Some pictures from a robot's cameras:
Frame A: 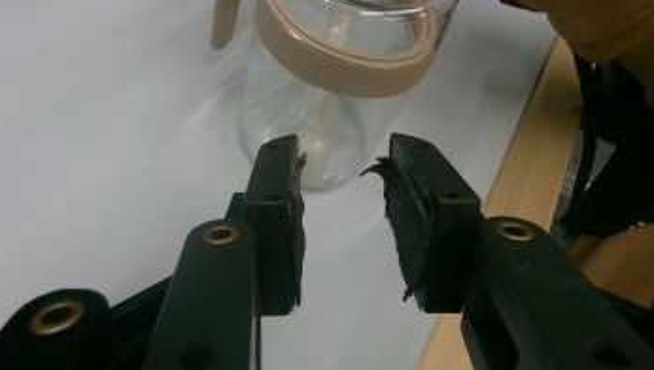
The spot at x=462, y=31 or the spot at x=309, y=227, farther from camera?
The spot at x=462, y=31
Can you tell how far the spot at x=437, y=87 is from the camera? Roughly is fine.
12 inches
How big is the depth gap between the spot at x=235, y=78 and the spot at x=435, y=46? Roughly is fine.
3 inches
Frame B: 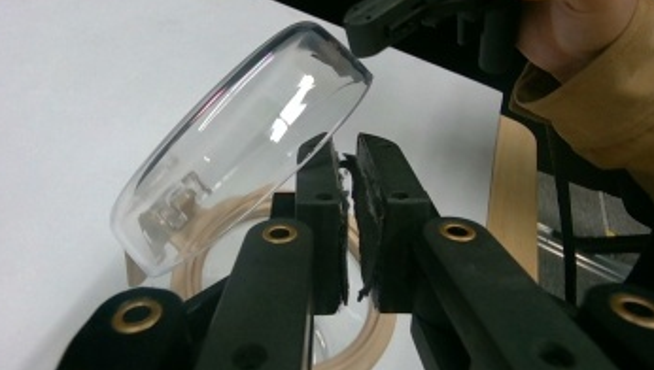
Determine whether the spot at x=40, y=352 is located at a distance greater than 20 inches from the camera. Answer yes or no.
No
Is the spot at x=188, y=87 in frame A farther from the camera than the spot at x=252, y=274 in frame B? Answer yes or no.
Yes
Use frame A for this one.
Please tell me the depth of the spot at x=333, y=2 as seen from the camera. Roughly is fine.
6 inches
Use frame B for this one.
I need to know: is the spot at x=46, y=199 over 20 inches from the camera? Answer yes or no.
No
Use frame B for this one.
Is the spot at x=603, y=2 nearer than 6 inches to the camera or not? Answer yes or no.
No
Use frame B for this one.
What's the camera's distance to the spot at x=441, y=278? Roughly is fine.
3 inches
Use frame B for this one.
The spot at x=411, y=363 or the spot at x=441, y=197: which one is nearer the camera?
The spot at x=411, y=363
